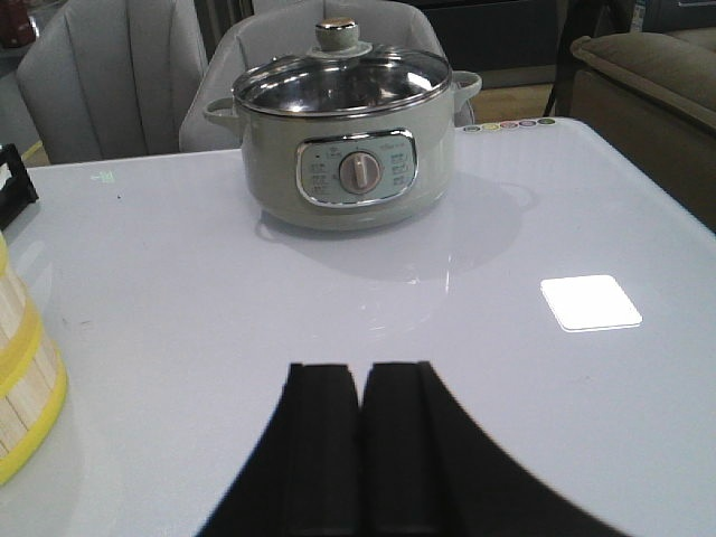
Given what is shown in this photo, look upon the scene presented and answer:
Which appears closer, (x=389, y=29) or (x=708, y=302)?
(x=708, y=302)

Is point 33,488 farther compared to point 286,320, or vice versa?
point 286,320

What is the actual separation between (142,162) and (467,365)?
0.61 m

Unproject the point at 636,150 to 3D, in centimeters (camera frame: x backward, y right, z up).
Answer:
(-138.8, 70.4, 26.3)

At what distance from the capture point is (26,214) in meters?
0.71

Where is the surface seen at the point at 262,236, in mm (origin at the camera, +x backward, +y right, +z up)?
(-616, -103, 21)

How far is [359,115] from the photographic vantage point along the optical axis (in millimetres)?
515

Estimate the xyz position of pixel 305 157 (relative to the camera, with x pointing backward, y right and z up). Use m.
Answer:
(-0.530, -0.046, 0.095)

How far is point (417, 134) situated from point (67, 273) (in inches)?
15.37

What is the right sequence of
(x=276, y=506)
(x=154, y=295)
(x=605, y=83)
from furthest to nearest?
(x=605, y=83) → (x=154, y=295) → (x=276, y=506)

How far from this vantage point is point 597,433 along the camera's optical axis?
366 mm

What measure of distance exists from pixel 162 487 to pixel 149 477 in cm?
1.4

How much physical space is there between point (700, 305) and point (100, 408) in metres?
0.49

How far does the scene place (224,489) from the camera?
35.3 centimetres

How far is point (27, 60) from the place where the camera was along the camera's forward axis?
136.5 cm

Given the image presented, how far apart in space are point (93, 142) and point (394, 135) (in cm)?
123.2

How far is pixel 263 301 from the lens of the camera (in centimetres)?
51.5

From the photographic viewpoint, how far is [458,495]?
3.00 inches

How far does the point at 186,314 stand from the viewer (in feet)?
1.66

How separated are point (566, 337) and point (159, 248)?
42.6 cm

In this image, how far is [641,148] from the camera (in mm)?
1365

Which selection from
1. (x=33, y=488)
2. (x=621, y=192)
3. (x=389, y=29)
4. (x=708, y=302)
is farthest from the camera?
(x=389, y=29)

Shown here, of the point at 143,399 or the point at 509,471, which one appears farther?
the point at 143,399
